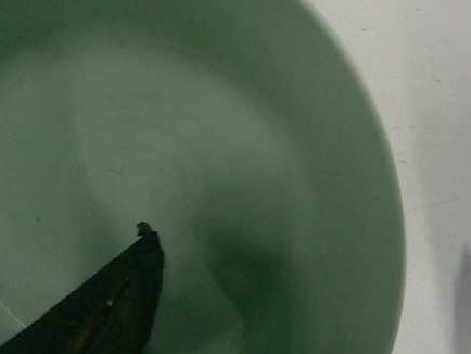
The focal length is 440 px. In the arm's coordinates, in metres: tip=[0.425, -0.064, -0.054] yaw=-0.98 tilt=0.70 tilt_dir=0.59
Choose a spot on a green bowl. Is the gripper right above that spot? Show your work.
Green bowl: at (156, 121)
Going straight down, the gripper lands at: (332, 248)
Error right in the picture ≈ -0.045 m
Error up in the picture ≈ 0.031 m
Picture right, in the arm's axes = (cos(yaw), sin(yaw)) = (cos(-0.98), sin(-0.98)) = (0.557, -0.830)
Picture up, in the arm's axes = (-sin(yaw), cos(yaw)) = (0.830, 0.557)
Move = error right · picture right + error up · picture up = -0.045 · (0.557, -0.830) + 0.031 · (0.830, 0.557) = (0.001, 0.055) m
New position = tip + move = (0.425, -0.064) + (0.001, 0.055) = (0.426, -0.009) m
Length of the move = √(0.001² + 0.055²) = 0.055 m
Lined up (within 0.02 m)? 0.055 ≥ 0.02, so no
